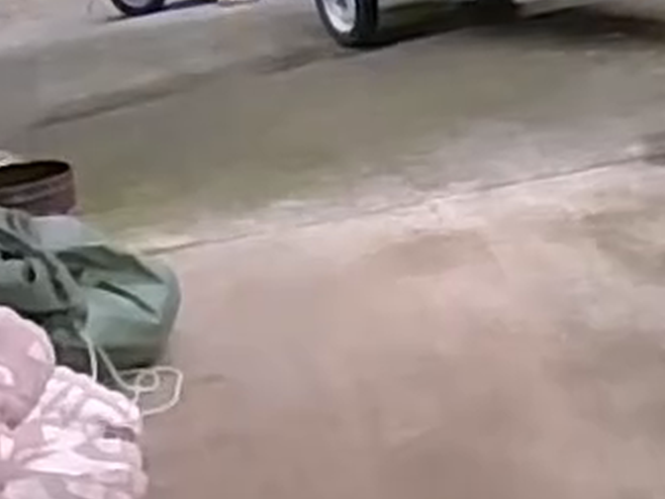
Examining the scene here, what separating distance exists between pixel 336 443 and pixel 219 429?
0.667 ft

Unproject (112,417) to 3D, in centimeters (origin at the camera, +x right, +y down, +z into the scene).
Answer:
(-35.5, 27.0, 204.2)

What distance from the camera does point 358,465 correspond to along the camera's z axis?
2.07 metres

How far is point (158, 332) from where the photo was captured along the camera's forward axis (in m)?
2.44

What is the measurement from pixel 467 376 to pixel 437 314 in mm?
328

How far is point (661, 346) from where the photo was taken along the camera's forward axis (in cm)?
234.2

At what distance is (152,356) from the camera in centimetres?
254.5

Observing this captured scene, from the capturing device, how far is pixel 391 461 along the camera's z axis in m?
2.08

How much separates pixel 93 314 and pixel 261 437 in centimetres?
43.1

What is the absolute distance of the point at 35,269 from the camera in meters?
2.25

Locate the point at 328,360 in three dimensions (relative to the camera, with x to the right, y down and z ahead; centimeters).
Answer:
(-0.9, 21.4, 246.8)

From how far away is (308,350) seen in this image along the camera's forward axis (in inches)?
99.53

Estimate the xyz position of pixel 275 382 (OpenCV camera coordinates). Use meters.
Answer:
(-0.106, 0.248, 2.375)

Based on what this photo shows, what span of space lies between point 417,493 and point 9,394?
643mm

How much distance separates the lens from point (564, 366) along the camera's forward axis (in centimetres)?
230.9

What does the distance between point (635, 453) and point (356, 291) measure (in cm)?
95.3

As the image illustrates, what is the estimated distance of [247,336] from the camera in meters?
2.63
